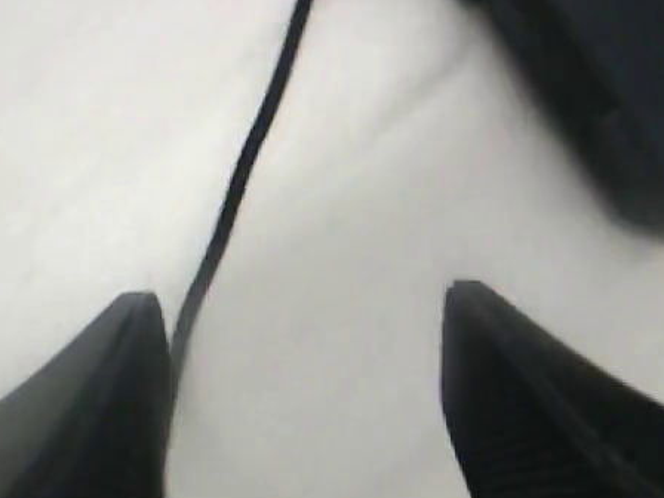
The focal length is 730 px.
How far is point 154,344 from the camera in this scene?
4.37 inches

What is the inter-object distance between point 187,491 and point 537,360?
0.784ft

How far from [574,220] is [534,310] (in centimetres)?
4.1

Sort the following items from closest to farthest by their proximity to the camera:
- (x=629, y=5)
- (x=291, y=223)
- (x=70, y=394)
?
(x=70, y=394)
(x=629, y=5)
(x=291, y=223)

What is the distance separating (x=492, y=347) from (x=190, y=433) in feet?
0.74

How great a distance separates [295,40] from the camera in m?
0.30

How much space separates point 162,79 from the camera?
0.962 feet

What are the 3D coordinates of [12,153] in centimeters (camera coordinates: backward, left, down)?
(-28.8, 12.9, -3.8)

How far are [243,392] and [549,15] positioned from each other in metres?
0.18

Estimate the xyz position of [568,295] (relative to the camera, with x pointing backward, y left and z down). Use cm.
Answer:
(-31.1, -9.7, 1.9)

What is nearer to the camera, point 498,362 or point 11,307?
point 498,362

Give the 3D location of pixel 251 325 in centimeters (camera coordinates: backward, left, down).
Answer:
(-29.9, 3.3, 3.1)

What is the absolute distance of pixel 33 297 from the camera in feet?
0.96

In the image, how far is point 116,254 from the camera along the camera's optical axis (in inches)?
11.55

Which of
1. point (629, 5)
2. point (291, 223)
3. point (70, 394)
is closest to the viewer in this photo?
point (70, 394)

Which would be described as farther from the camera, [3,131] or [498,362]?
[3,131]

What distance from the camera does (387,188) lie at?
0.994 ft

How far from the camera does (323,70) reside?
0.30m

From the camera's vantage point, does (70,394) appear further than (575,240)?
No

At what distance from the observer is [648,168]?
25.9cm

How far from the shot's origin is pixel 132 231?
294mm

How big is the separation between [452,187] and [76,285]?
159 millimetres

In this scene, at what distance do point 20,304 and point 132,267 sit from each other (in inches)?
1.82
